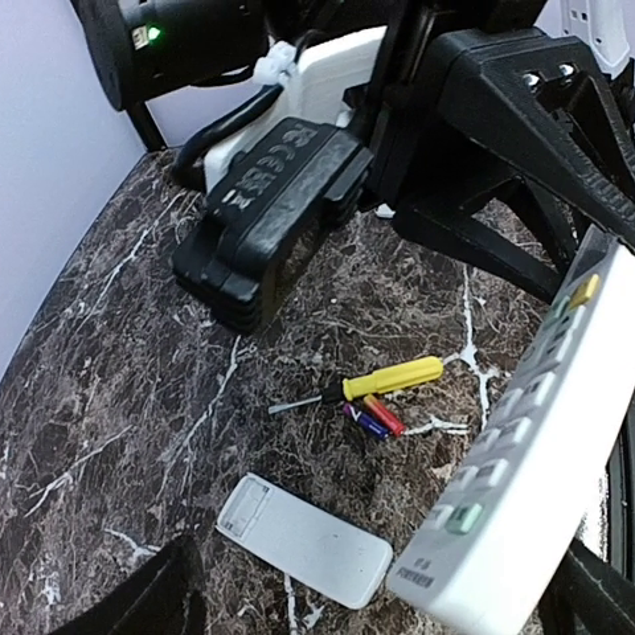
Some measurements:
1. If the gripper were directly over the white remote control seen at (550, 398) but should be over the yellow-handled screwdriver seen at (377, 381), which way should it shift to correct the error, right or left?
left
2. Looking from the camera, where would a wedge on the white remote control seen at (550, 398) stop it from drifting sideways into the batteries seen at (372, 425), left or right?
left
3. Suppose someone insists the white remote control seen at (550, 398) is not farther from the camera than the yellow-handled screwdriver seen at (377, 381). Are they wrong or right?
right
